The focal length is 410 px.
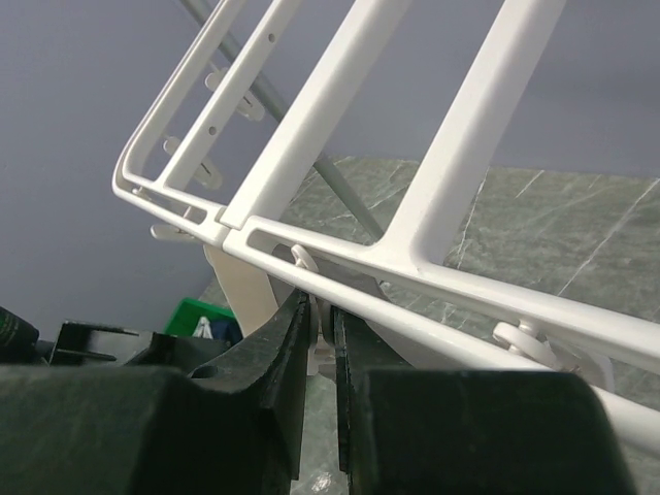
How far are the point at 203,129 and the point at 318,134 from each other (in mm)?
96

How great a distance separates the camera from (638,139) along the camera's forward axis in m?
0.51

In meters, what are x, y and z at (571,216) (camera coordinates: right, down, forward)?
(0.331, -0.042, 0.569)

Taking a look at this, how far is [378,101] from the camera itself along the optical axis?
737 mm

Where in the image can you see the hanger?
(433,196)

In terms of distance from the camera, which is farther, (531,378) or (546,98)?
(546,98)

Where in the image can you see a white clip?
(323, 340)

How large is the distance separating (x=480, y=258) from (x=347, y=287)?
0.54 meters

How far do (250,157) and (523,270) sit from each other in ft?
2.30

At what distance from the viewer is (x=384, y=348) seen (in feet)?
0.29

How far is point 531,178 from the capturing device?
64.2 centimetres

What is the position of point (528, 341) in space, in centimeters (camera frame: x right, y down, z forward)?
(3.9, 1.9, 8.1)

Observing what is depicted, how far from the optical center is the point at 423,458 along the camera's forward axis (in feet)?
0.10

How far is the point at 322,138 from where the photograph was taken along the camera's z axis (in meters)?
0.18

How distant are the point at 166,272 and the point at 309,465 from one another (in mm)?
558

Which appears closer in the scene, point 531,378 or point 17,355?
point 531,378

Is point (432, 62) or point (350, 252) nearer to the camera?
point (350, 252)

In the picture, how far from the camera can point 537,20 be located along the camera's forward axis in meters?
0.12

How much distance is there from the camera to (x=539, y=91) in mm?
531
